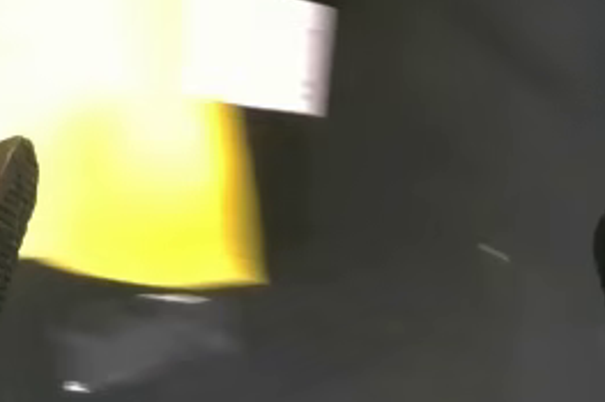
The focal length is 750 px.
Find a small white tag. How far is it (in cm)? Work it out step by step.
Position in the image: (258, 33)
Edge pixels: (185, 38), (331, 57)
Span in the image = sqrt((331 - 185)**2 + (57 - 38)**2) = 147 px
Actual span ~ 4.4 cm
Depth = focal length * actual span / span in the image = 750 * 4.4 / 147 = 22.4 cm
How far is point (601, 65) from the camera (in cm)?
24.8
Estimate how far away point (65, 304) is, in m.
0.23
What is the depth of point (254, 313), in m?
0.25
